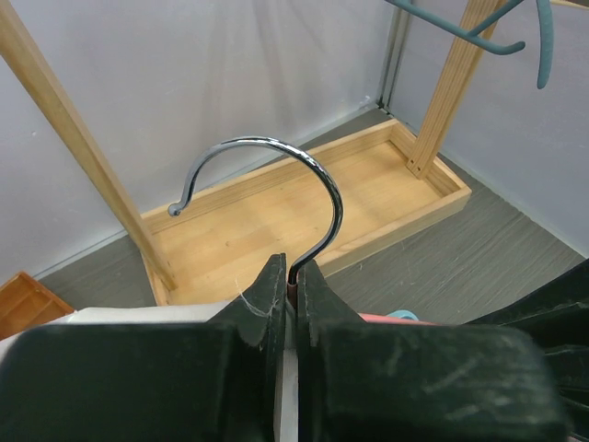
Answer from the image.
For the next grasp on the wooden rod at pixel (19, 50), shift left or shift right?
left
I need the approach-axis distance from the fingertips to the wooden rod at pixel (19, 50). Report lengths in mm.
168 mm
